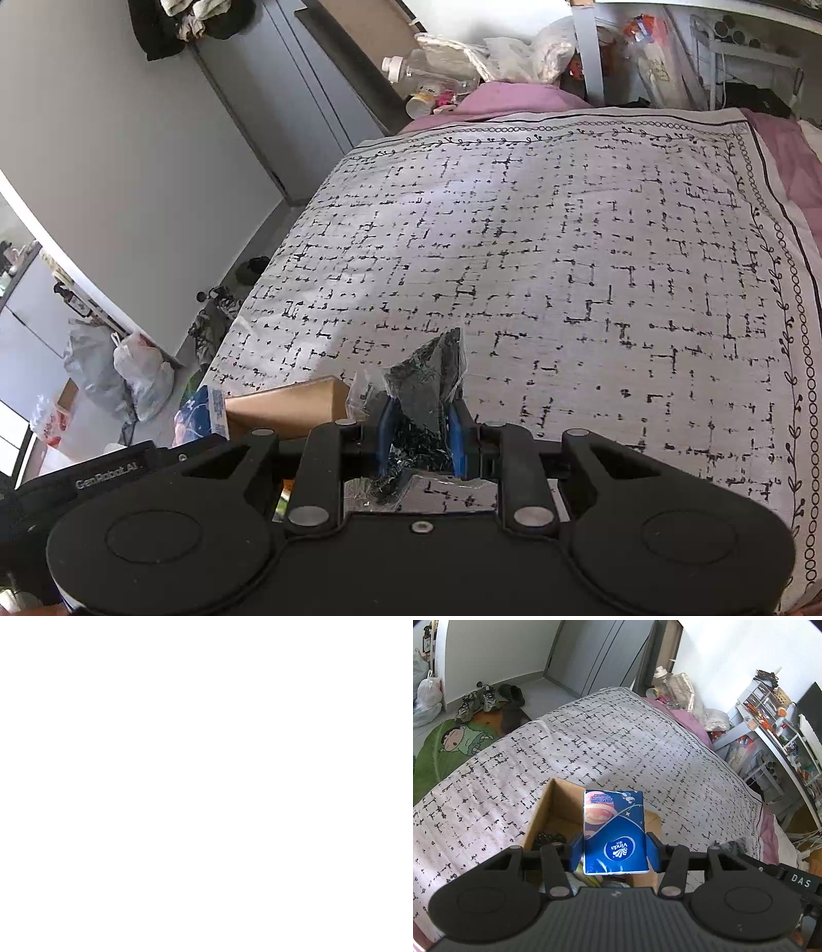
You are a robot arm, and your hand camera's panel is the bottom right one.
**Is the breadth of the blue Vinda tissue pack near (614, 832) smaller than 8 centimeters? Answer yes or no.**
yes

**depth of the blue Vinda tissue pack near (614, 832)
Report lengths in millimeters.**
It's about 135 millimeters away.

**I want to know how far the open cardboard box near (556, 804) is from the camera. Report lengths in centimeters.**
Depth: 25.6 centimeters.

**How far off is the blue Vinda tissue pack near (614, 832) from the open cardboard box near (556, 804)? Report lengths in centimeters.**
Estimated: 14.6 centimeters.

